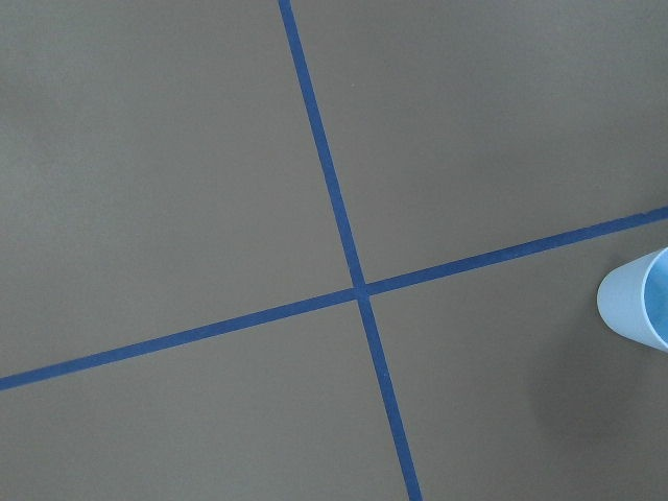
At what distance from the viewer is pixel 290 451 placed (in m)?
0.39

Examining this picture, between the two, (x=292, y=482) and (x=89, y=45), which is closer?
(x=292, y=482)

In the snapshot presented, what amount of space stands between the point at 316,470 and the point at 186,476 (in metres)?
0.11

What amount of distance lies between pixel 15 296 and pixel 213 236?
0.18m

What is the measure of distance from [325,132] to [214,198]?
109mm

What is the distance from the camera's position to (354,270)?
0.40 metres

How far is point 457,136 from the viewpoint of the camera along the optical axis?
400 millimetres

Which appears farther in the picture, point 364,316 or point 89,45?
point 89,45

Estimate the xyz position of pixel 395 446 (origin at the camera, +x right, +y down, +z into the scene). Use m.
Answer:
(0.048, 0.153, 0.382)

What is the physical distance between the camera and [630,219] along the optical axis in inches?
15.22

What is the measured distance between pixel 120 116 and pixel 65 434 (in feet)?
0.89

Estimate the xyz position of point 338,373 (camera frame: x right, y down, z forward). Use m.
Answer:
(0.004, 0.097, 0.389)

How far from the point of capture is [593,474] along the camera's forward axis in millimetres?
373

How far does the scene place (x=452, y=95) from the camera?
40.3cm

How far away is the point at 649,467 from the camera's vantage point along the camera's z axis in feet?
1.22

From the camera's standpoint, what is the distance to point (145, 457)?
1.287ft

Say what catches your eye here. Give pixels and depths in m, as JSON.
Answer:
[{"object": "pale blue cup", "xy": [639, 303], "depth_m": 0.303}]
